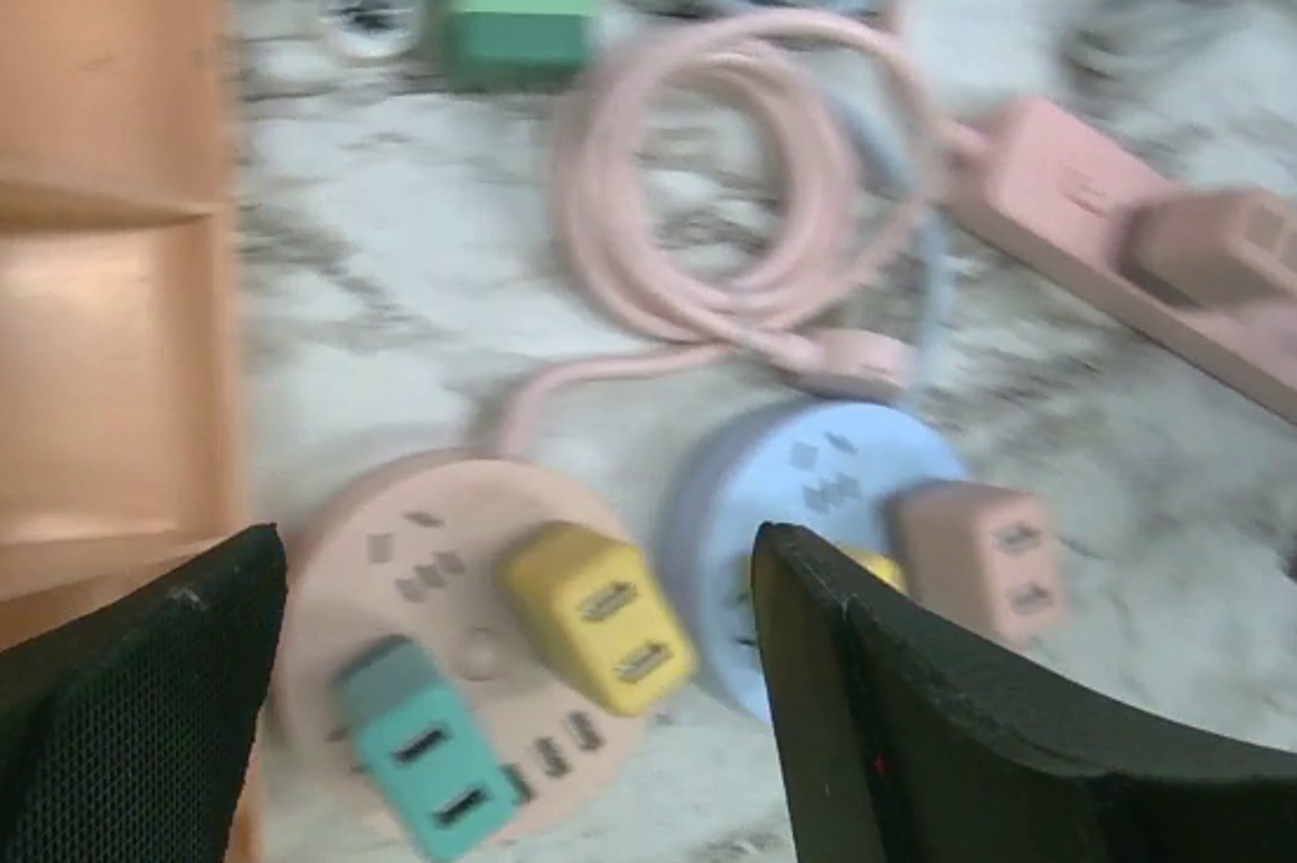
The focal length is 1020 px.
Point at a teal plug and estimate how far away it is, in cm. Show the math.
Position in the image: (423, 751)
Opposite edges: (362, 660), (485, 838)
Size in pixels = sqrt((485 - 362)**2 + (838 - 660)**2) = 216 px
True size ~ 5.2 cm
Depth = focal length * true size / size in pixels = 1020 * 5.2 / 216 = 24.6 cm
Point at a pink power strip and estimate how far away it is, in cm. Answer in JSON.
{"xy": [1058, 193], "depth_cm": 34.2}
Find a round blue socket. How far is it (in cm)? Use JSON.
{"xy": [810, 465], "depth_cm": 31.1}
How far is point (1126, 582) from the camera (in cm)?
39.6
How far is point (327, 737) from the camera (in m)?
0.264
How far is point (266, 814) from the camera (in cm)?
28.8
